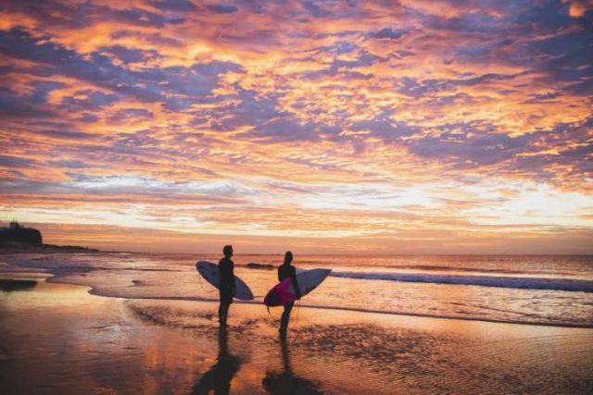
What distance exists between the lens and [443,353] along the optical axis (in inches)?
338

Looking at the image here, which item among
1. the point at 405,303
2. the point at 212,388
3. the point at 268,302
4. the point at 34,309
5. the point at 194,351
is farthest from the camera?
the point at 405,303

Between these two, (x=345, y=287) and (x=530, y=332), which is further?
(x=345, y=287)

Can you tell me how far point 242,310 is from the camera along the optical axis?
14203 mm

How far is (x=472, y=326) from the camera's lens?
11906 mm

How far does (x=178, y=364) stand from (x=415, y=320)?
8.19 m

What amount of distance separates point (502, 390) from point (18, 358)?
809 centimetres

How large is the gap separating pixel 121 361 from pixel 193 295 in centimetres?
1115

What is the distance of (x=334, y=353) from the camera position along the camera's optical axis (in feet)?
27.5

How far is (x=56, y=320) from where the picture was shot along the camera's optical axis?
10812 millimetres

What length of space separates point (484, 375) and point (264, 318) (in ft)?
22.9

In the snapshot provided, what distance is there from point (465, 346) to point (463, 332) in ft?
5.81

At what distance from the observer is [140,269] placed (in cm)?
3925

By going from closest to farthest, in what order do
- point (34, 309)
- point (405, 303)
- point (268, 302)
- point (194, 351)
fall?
1. point (194, 351)
2. point (268, 302)
3. point (34, 309)
4. point (405, 303)

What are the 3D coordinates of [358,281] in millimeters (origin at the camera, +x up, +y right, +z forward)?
(-6075, 4439, 29391)

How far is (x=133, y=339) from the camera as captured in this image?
900 centimetres

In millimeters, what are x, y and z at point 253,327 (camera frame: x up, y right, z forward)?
(-3548, -1178, 11156)

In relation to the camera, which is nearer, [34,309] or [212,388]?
[212,388]

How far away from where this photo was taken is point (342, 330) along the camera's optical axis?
432 inches

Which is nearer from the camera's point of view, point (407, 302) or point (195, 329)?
point (195, 329)

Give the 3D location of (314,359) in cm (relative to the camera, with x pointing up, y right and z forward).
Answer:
(-313, 35, 787)

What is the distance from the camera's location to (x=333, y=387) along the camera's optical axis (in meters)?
6.25

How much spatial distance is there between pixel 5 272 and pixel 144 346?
27067 mm
